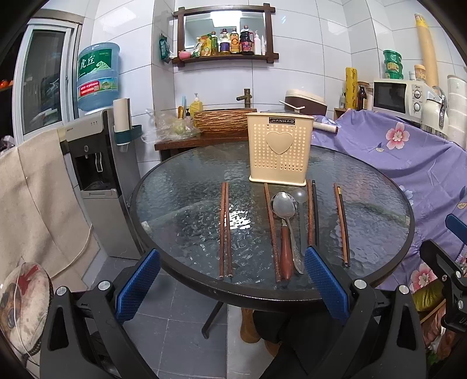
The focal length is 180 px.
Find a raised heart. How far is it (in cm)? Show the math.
Pixel: (280, 148)
Opposite edges: (265, 142), (292, 143)
Span in the image = √((292 - 265)² + (143 - 142)²) = 27 px
Actual span ≈ 5.6 cm
Depth = focal length · actual span / span in the image = 180 · 5.6 / 27 = 37.3 cm
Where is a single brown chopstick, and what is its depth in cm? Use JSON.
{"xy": [272, 229], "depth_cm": 26.1}
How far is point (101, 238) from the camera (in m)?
0.955
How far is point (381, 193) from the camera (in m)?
0.346
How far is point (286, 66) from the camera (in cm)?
105.8
